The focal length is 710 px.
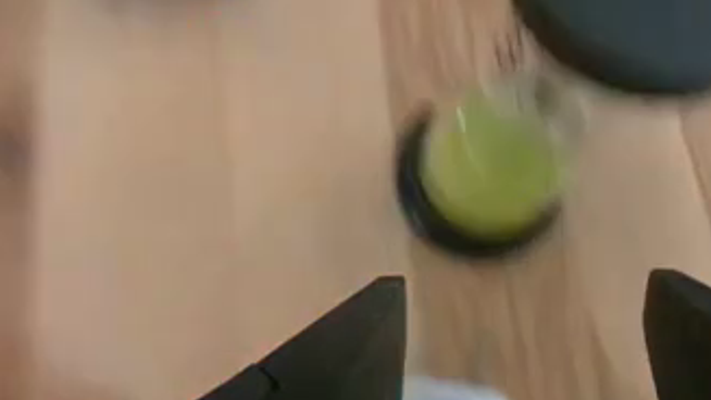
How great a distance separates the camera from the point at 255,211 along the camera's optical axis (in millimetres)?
181

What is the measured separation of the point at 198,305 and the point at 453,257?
63mm

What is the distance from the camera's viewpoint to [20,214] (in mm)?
175

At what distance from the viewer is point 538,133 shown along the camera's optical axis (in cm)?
14.6

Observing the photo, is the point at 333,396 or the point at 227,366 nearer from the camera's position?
the point at 333,396

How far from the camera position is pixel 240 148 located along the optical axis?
0.186 metres

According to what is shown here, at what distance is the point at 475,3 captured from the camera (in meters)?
0.208

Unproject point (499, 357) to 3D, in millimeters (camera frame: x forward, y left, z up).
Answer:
(174, -36, -40)

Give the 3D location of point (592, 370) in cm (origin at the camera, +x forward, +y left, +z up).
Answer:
(17.5, -6.1, -4.4)

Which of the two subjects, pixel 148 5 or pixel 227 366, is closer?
pixel 227 366

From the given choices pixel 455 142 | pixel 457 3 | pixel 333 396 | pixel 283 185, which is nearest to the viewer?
pixel 333 396

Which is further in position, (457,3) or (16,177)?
(457,3)

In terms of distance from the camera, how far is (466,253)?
0.181m

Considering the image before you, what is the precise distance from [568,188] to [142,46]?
0.392 ft

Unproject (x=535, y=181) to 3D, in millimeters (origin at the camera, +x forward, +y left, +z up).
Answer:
(157, -41, 4)

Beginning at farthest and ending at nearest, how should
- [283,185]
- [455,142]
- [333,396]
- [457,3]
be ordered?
[457,3] > [283,185] > [455,142] > [333,396]

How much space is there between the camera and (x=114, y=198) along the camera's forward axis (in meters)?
0.178

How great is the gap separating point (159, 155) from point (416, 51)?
2.92 inches

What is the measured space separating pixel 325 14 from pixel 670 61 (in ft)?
0.414

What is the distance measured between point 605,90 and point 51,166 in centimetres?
13.7

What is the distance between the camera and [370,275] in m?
0.178

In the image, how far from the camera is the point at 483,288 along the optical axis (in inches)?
7.08

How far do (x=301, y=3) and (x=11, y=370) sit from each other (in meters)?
0.114
